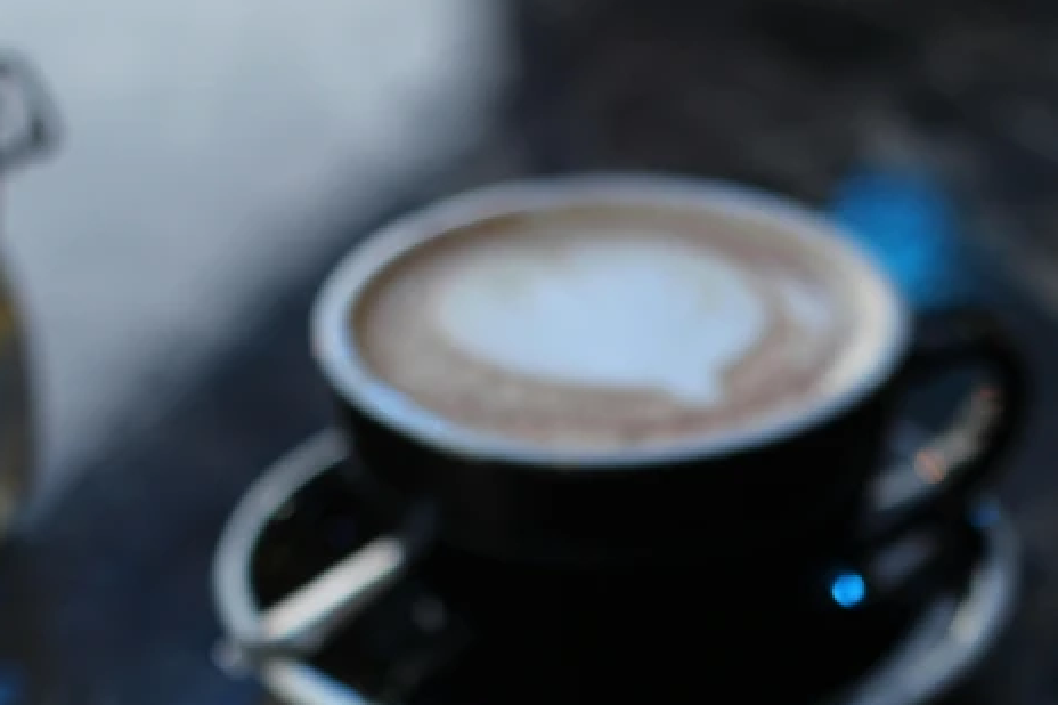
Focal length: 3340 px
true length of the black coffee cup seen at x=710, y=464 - 132 mm
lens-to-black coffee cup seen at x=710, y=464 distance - 618 mm
